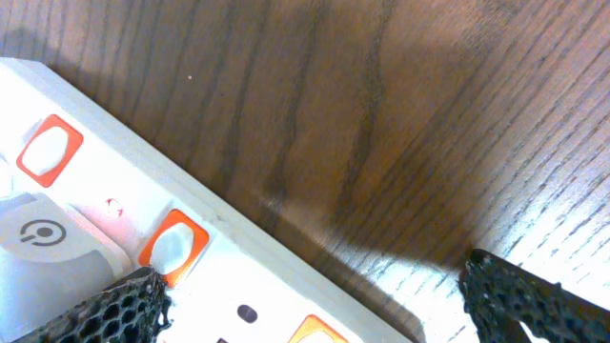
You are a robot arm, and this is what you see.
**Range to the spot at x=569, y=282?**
9.0 cm.

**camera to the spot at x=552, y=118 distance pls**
8.2 cm.

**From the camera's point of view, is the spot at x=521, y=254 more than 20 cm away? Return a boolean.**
False

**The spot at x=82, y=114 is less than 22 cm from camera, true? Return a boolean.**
True

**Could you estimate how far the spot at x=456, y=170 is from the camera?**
9.1 cm.

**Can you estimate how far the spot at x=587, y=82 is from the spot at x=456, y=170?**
3.8 cm.

